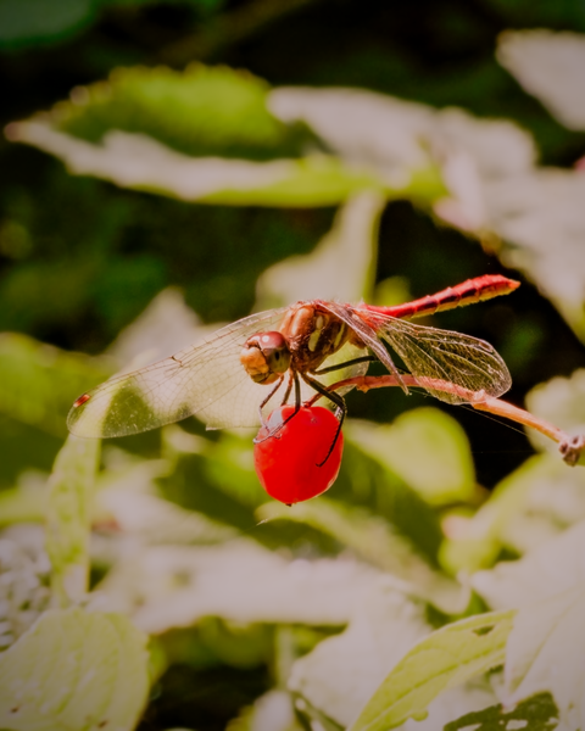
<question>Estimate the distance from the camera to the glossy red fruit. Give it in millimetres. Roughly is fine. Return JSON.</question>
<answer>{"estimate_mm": 80}</answer>
